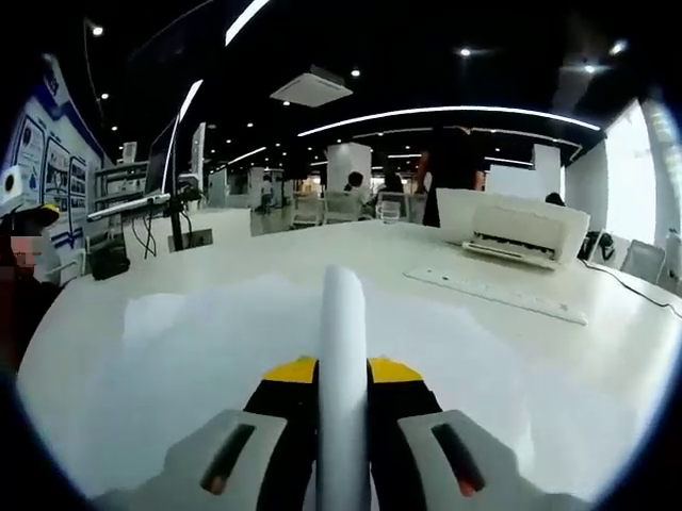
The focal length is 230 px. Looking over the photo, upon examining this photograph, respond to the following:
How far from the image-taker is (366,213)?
9.689 ft

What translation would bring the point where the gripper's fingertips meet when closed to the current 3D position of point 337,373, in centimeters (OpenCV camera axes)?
(-1.3, -1.2, -5.0)

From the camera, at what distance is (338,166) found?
16.759ft

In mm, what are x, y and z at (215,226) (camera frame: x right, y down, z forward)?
(-1047, -273, 1654)

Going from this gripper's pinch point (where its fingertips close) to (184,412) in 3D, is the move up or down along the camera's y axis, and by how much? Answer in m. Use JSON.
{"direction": "down", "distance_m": 0.035}

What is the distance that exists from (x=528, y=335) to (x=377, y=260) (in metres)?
0.279

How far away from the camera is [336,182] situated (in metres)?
5.215

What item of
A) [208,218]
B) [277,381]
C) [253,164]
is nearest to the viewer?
[277,381]

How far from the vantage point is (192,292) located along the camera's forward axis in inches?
9.57

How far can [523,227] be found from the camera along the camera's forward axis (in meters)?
0.411

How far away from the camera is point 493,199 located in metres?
0.430

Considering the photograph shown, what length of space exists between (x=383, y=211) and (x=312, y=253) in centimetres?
53.9

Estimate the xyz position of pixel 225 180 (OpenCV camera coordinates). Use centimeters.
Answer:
(-184.2, -124.8, 307.7)

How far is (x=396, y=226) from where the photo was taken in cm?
84.0

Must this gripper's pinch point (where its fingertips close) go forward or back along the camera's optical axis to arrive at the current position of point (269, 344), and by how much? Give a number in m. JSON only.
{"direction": "forward", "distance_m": 0.036}

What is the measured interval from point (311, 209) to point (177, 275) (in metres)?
3.290

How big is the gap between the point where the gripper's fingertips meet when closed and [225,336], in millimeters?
118

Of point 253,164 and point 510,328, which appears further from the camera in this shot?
point 253,164

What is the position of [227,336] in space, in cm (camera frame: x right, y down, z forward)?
(-9.7, 6.7, 16.6)

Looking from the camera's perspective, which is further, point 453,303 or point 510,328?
point 453,303

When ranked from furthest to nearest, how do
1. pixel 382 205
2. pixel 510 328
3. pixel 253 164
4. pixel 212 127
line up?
pixel 253 164, pixel 212 127, pixel 382 205, pixel 510 328

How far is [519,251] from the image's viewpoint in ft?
1.380

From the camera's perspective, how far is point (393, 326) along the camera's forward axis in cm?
19.3

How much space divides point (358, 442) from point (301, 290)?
0.215 metres

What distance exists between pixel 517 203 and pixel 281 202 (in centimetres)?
503.0

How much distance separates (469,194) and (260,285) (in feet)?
1.606

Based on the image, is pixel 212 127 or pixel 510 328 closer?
pixel 510 328
